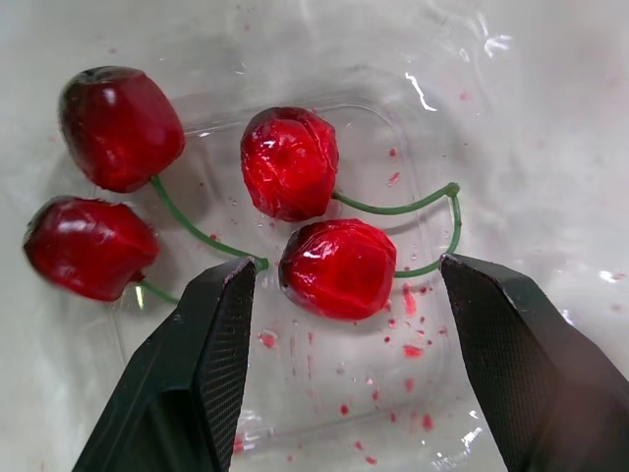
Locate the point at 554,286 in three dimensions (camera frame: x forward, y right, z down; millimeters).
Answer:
(128, 80, 17)

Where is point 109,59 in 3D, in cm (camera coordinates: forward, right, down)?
(12.5, -6.7, -5.7)

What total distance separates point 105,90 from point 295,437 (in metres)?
0.116

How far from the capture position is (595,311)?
0.127m

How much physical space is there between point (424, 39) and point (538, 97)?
0.043 meters

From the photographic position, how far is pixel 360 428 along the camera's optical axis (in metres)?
0.127

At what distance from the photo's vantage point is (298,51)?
0.129m

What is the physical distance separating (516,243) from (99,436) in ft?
0.412

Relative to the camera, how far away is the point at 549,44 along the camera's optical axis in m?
0.129

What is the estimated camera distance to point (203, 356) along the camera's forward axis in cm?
6.5

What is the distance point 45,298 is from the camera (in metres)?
0.123

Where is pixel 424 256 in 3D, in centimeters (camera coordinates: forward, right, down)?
(12.9, 3.6, 0.6)

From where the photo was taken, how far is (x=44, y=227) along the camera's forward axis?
10.3 centimetres

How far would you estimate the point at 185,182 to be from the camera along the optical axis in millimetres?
126

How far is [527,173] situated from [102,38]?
146mm

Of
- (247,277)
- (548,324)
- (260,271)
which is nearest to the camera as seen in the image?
(548,324)

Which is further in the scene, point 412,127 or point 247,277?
point 412,127

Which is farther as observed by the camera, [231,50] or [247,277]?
[231,50]

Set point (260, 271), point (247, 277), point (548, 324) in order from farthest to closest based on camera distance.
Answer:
point (260, 271)
point (247, 277)
point (548, 324)

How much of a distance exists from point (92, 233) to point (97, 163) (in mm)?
19

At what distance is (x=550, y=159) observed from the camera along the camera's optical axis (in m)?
0.130

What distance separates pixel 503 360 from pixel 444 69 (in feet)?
0.321

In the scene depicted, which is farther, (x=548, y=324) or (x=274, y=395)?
(x=274, y=395)
